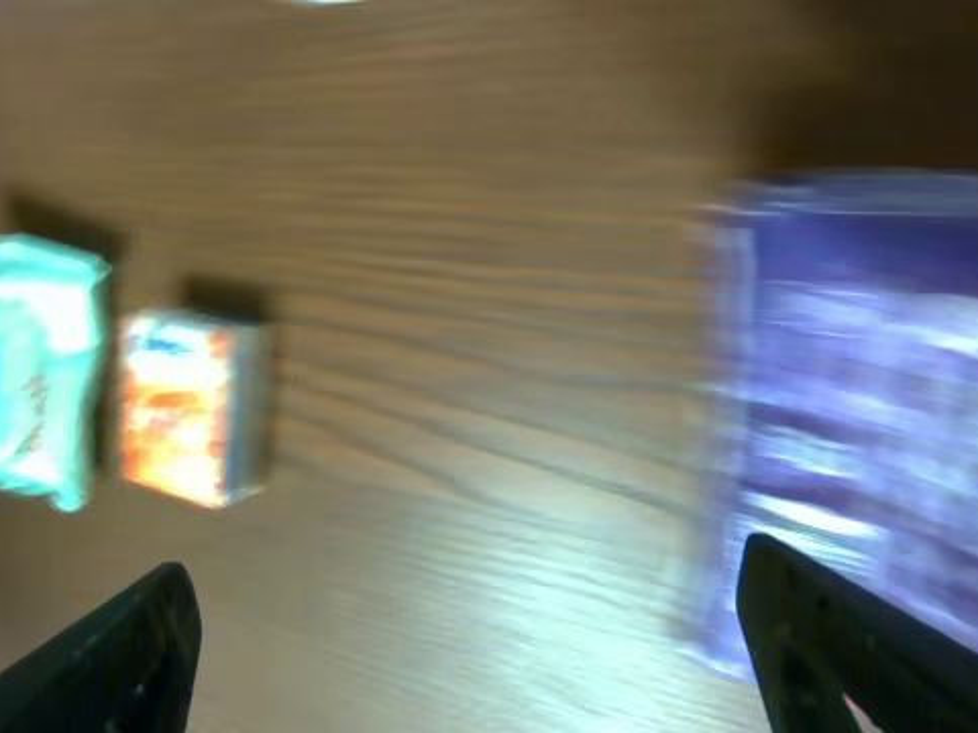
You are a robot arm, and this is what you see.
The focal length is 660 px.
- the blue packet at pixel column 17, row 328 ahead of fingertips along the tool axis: 20 cm
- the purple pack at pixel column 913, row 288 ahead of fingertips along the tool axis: 11 cm
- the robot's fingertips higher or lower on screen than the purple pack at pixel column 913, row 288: lower
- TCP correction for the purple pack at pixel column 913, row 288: 13 cm right and 1 cm up
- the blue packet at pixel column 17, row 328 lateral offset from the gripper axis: 19 cm left
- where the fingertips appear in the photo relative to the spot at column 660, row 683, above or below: above
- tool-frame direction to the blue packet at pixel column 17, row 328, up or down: down
